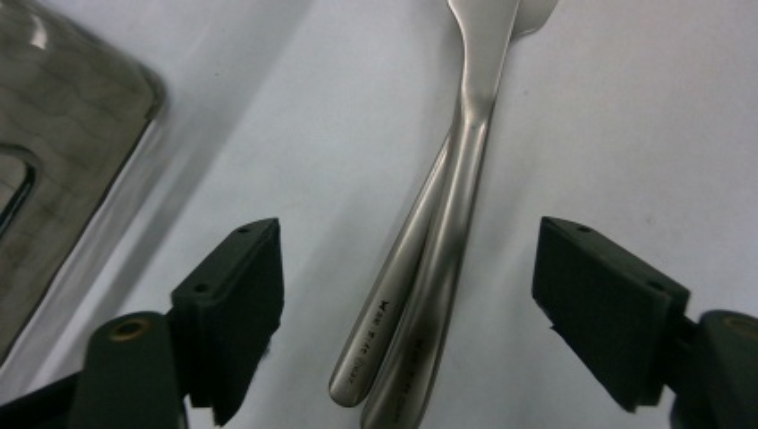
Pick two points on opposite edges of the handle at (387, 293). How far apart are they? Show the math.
Physical size ≈ 9.0 cm
Endpoints: (341, 405), (448, 149)
Size in pixels = √((448 - 341)² + (405 - 149)²) = 277 px
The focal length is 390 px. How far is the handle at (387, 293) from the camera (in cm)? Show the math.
Distance = focal length × physical size / size in pixels = 390 × 9.0 / 277 = 12.7 cm
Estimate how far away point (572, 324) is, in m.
0.084
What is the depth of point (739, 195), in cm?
12.1
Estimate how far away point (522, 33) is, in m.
0.125
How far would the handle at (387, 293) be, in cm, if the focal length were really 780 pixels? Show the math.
Distance = focal length × physical size / size in pixels = 780 × 9.0 / 277 = 25.3 cm
